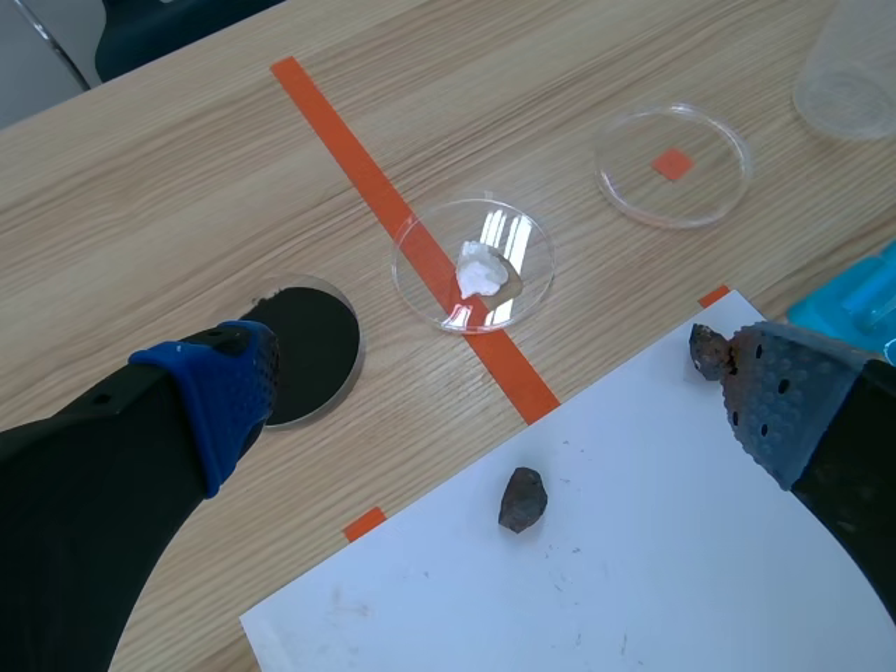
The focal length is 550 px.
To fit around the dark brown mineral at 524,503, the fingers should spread 19 millimetres.
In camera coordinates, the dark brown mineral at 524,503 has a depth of 236 millimetres.
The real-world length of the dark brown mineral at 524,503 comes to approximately 27 millimetres.
